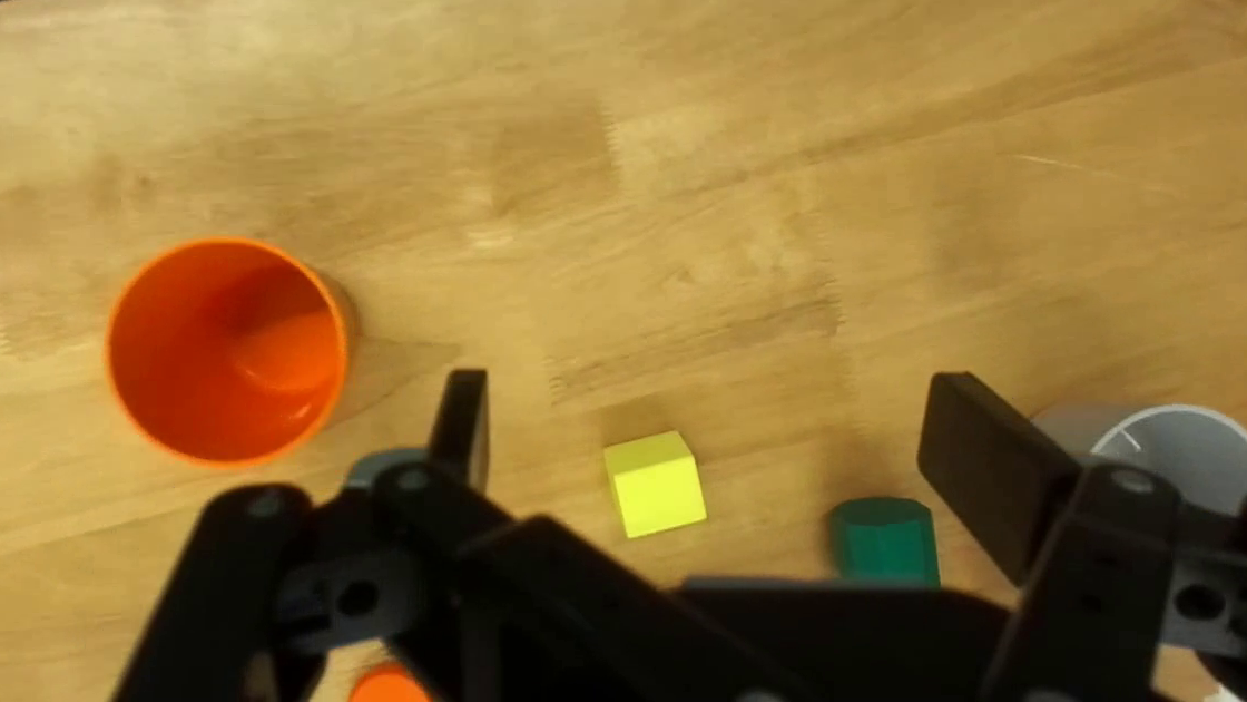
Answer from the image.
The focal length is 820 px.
In the real world, how wide is the yellow cube near (659, 488)?
Options: 1.4 in | 0.9 in
Answer: 1.4 in
Straight-line distance, the yellow cube near (659, 488) to the green block near (885, 542)?
Options: 3.7 in | 1.9 in | 1.0 in
Answer: 3.7 in
